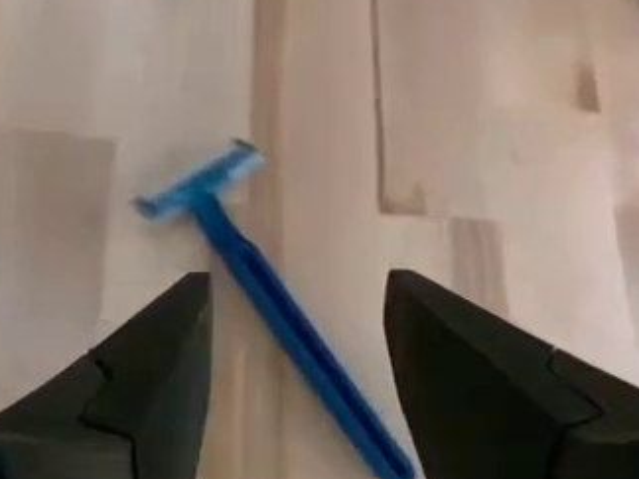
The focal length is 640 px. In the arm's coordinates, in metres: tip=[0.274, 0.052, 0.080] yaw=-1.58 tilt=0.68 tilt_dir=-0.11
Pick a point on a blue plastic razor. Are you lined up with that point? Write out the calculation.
Blue plastic razor: pixel (284, 320)
Spot straight below the gripper: (262, 357)
Offset right in the image ≈ 0.007 m
Offset up in the image ≈ 0.010 m
Image right, in the arm's axes = (cos(yaw), sin(yaw)) = (cos(-1.58), sin(-1.58)) = (-0.009, -1.000)
Image up, in the arm's axes = (-sin(yaw), cos(yaw)) = (1.000, -0.009)
Move = offset right * image right + offset up * image up = 0.007 * (-0.009, -1.000) + 0.010 * (1.000, -0.009) = (0.010, -0.007) m
Goal = tip + move = (0.274, 0.052) + (0.010, -0.007) = (0.284, 0.045) m
Distance to move = sqrt(0.010^2 + (-0.007)^2) = 0.012 m
Lined up (within 0.02 m)? 0.012 < 0.02, so yes
